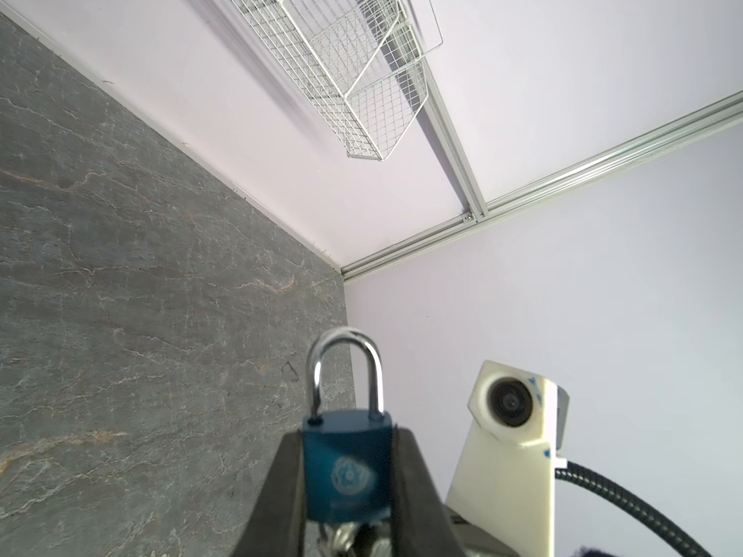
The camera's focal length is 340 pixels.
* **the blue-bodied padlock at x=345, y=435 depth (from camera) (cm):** 8.8
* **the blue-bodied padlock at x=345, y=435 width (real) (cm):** 2.4
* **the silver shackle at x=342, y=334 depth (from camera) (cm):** 9.4
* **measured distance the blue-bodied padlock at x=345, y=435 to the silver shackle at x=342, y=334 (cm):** 2.4
